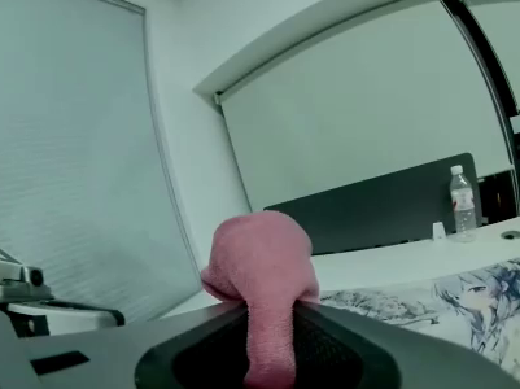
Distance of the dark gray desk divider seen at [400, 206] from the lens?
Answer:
About 59.3 centimetres.
